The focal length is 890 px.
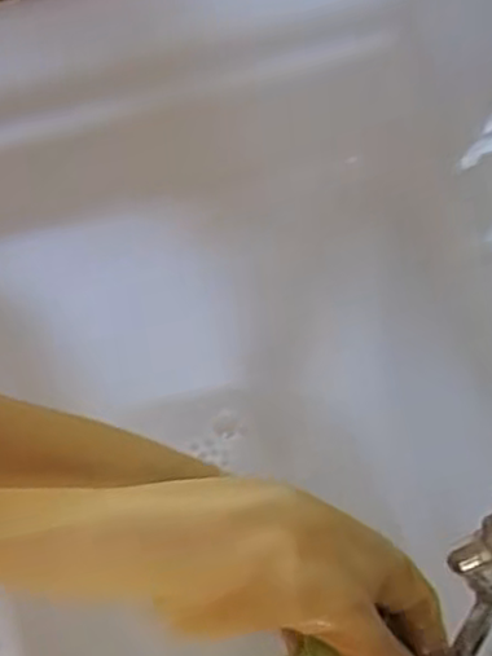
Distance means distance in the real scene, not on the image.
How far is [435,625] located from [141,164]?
0.332 meters

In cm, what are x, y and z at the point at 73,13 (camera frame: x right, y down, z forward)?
(-10.9, -19.4, 57.5)

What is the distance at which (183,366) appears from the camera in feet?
1.997

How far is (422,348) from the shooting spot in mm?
588

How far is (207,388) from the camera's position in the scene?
61.6cm

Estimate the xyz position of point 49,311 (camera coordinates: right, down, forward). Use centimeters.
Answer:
(-12.7, -1.0, 57.1)

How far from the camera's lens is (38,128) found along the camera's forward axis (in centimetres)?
57.0

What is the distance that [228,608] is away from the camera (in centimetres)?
37.7

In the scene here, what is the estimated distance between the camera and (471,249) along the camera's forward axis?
577mm

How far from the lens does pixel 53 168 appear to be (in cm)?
56.6

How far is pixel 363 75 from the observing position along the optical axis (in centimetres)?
60.3

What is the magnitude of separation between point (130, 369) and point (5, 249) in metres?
0.118

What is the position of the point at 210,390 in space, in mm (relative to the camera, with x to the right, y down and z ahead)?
(-25, 44, 617)

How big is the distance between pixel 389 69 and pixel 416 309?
0.154m

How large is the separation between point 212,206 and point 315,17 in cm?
13.7

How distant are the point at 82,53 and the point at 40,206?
10.1 centimetres

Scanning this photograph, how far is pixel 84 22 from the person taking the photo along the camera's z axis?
57.7cm

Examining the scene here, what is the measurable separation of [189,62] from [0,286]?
0.189 metres
